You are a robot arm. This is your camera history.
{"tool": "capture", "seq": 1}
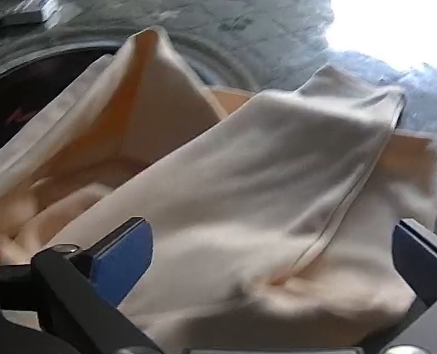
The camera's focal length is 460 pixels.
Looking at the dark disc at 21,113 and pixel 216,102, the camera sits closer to pixel 216,102.
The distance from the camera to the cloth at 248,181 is 26.0 cm.
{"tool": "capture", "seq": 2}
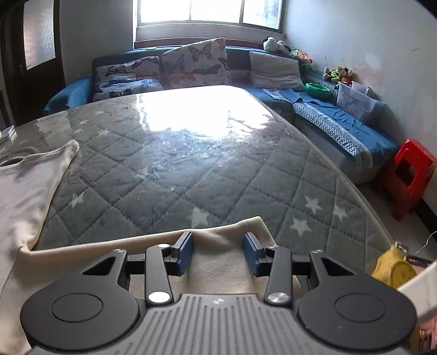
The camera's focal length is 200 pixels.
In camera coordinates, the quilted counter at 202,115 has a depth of 36.6 cm.
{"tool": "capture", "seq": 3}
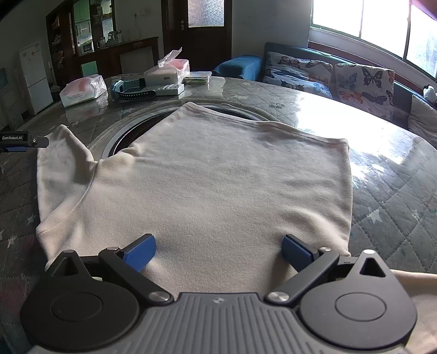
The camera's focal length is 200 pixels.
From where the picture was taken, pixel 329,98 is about 134.0 cm away.
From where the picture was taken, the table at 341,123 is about 33.9 cm away.
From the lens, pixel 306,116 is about 34.4 cm away.
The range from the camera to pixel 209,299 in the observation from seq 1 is 19.5 cm.
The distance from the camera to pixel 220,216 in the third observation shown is 17.8 cm.
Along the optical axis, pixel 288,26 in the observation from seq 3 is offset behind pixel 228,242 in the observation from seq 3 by 124.9 cm.
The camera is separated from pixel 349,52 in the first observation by 39.5 cm.
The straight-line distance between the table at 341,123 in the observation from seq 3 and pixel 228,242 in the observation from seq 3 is 34.8 cm.
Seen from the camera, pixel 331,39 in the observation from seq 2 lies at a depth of 156.8 cm.
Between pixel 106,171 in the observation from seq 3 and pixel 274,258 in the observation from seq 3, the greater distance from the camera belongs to pixel 106,171 in the observation from seq 3.
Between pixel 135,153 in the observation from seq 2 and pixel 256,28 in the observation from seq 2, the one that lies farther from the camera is pixel 256,28 in the observation from seq 2.
